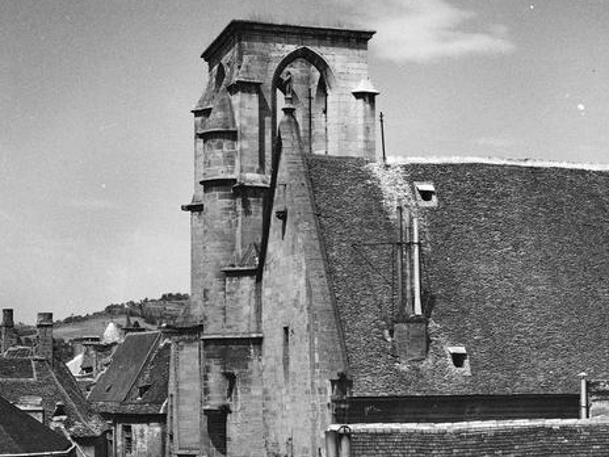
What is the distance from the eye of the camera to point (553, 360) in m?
24.9

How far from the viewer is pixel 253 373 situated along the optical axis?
2966 cm

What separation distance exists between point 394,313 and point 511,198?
5.37 meters

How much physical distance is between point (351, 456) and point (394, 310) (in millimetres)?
7645

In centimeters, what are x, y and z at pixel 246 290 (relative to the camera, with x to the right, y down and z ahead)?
(-153, 164, 3006)

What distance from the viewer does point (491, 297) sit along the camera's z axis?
1017 inches

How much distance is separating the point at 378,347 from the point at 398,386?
1049 millimetres

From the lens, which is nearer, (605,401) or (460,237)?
(605,401)

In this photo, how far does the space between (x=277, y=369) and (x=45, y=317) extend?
113 feet

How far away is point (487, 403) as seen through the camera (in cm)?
2416

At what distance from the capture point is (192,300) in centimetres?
3228

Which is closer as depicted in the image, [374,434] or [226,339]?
[374,434]

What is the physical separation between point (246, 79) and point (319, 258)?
30.0 ft

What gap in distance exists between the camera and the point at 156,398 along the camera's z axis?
1998 inches

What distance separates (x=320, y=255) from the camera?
25.2 meters

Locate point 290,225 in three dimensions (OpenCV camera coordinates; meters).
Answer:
(-0.32, -0.08, 26.99)

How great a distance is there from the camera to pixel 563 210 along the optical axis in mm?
28423

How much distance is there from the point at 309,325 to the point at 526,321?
4.95 meters

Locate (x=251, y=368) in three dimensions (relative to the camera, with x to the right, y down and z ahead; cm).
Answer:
(-138, 364, 2973)

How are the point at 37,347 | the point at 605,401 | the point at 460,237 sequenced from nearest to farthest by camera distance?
the point at 605,401 → the point at 460,237 → the point at 37,347

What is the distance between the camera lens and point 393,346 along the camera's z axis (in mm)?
24347

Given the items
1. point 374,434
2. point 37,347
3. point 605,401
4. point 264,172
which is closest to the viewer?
point 374,434
